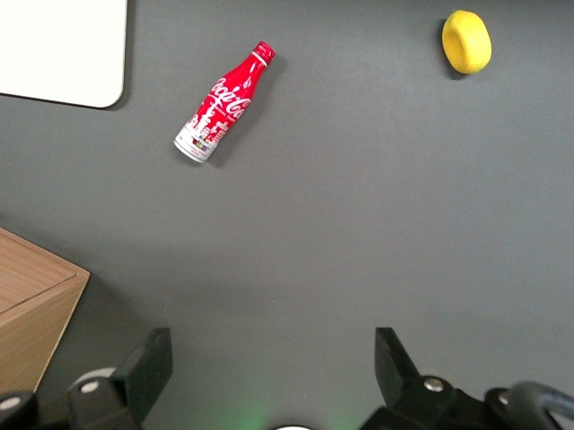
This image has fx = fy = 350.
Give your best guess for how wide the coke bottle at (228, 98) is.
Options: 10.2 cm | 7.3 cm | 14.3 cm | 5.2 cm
5.2 cm
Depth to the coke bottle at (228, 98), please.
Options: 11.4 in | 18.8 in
18.8 in
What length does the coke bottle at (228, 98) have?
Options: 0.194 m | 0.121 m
0.194 m
